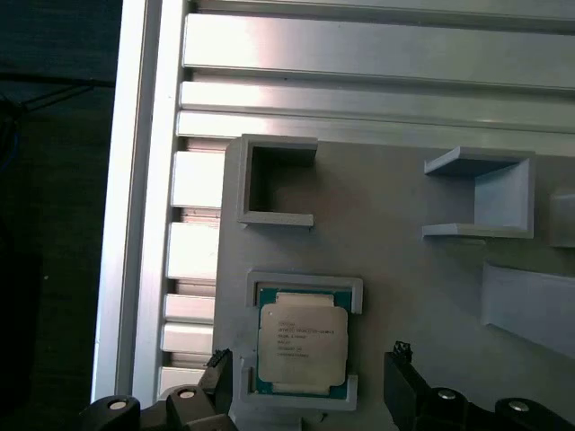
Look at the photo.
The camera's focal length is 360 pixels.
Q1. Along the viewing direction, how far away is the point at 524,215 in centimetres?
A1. 15.0 centimeters

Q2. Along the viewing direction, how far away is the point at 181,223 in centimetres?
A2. 19.8 centimeters

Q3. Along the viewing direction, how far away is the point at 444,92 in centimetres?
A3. 19.9 centimeters

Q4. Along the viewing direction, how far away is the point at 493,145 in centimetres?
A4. 19.6 centimeters

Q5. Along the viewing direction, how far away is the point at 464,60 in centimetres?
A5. 19.8 centimeters

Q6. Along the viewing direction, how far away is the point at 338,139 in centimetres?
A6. 19.7 centimeters

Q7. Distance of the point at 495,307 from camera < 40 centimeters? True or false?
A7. True

